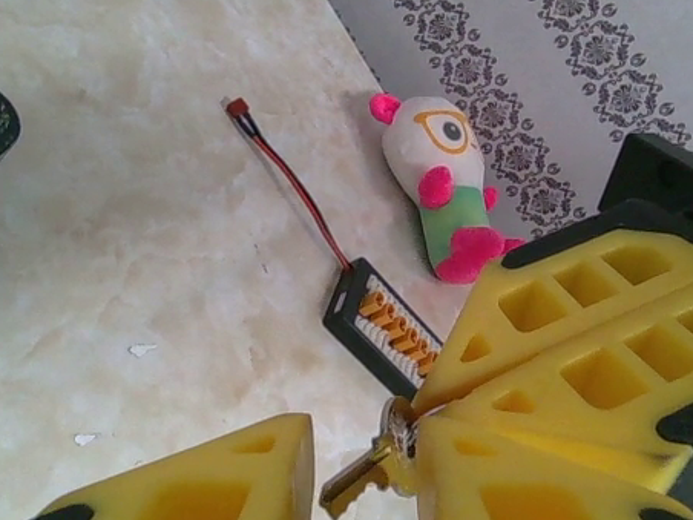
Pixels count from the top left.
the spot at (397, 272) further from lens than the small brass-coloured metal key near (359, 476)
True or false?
true
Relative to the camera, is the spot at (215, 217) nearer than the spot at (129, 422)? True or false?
false
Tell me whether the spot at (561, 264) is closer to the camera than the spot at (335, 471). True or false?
true
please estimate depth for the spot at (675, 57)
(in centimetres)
59.0
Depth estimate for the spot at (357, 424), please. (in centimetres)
41.3
